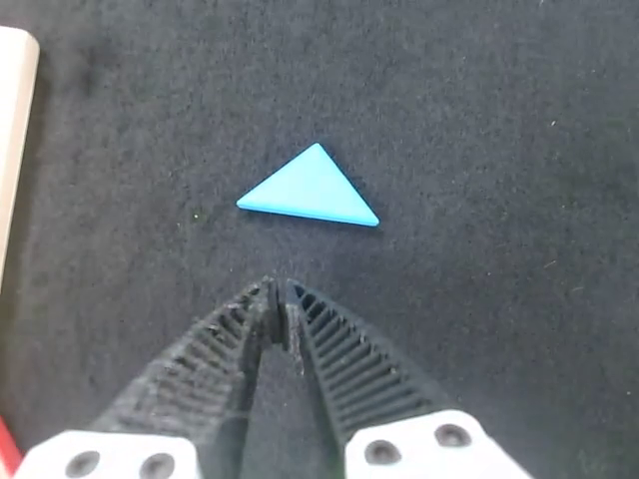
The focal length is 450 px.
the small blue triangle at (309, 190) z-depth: 15.0 cm
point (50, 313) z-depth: 15.1 cm
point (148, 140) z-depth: 15.8 cm
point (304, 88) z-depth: 16.3 cm
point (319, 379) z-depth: 9.2 cm
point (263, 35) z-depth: 16.4 cm
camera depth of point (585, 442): 15.6 cm
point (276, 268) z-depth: 15.6 cm
